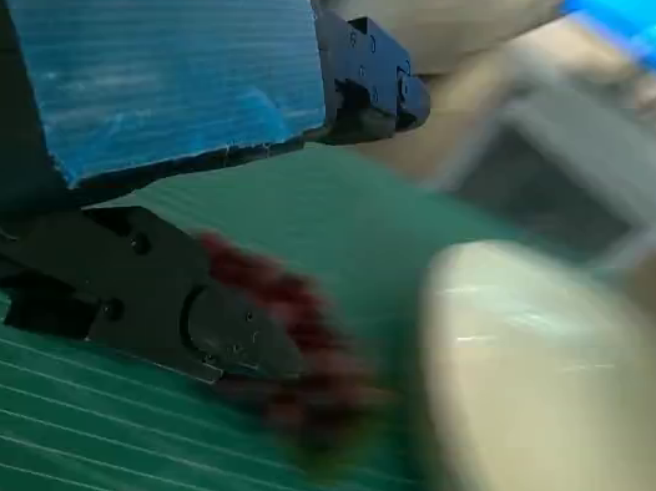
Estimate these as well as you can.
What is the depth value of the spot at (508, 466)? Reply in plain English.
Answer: From the lens, the spot at (508, 466) is about 32.0 centimeters away.
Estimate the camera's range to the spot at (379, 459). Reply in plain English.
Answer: The camera's distance to the spot at (379, 459) comes out to 27.7 centimeters.
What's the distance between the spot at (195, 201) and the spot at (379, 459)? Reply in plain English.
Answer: Measured in 3D, the distance from the spot at (195, 201) to the spot at (379, 459) is 20.1 centimeters.
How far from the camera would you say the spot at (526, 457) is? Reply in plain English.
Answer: Measured from the camera, the spot at (526, 457) is 33.3 centimeters away.
